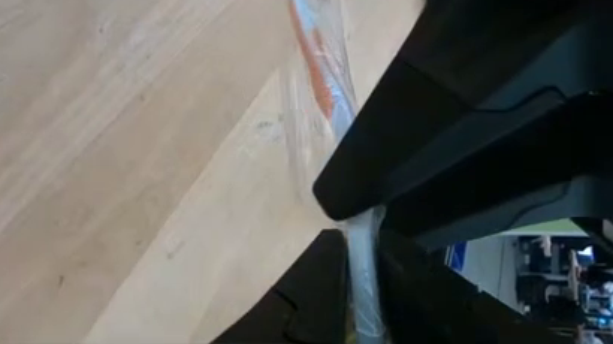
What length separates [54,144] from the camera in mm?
163

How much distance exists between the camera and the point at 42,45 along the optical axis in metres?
0.161

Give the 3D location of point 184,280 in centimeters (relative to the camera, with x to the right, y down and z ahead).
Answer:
(-5.4, 4.8, 21.3)

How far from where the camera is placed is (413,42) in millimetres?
107

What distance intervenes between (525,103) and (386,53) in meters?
0.370

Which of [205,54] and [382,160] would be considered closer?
[382,160]

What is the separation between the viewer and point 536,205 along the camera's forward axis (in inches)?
4.52

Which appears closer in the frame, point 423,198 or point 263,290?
point 423,198

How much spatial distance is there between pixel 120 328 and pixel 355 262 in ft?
0.413

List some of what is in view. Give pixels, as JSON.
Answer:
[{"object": "orange toothbrush", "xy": [311, 59]}]

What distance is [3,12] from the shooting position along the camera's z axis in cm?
15.0

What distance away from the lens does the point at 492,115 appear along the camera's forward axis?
93 mm

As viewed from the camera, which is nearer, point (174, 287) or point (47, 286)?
point (47, 286)

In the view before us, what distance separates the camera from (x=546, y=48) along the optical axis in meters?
0.087

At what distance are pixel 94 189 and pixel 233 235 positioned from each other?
83mm

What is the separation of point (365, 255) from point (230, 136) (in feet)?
0.525

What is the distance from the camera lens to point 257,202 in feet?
0.863

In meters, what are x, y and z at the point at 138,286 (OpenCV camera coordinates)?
(-0.066, 0.045, 0.192)
